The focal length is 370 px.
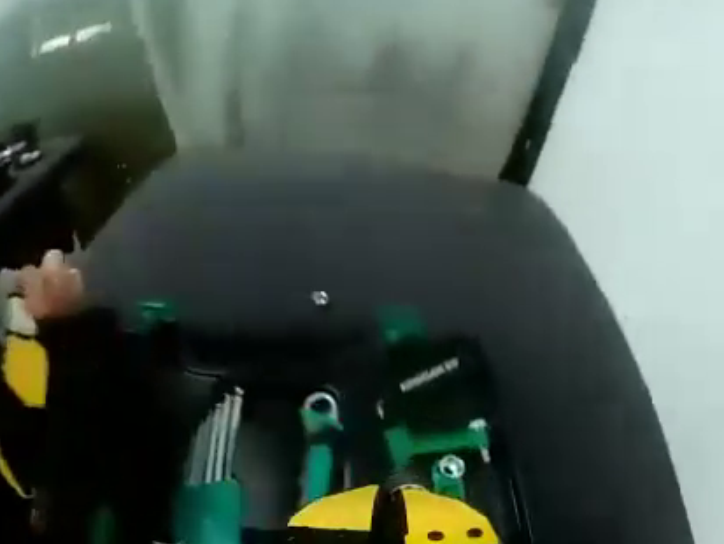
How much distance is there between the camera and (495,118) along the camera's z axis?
67.5 centimetres

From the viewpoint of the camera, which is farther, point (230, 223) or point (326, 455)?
point (230, 223)

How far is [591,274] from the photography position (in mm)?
455

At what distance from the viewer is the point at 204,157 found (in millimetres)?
580

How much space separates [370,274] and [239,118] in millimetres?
542

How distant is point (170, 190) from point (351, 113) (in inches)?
15.15

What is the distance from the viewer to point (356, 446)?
215 mm

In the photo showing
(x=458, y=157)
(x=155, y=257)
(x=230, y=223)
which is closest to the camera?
(x=155, y=257)

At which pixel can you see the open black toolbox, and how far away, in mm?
(358, 372), 258 mm

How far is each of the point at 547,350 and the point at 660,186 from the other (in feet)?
0.87

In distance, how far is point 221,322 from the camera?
1.026ft

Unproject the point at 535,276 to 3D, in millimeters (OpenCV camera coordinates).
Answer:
(213, 1, 423)

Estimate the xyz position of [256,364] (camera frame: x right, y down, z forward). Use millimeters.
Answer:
(-77, 65, 255)

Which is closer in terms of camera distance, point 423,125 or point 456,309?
point 456,309

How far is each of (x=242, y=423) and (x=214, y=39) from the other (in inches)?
27.96

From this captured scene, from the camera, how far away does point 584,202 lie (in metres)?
0.52

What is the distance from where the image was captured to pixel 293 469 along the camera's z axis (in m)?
0.20

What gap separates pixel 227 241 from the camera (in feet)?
1.33
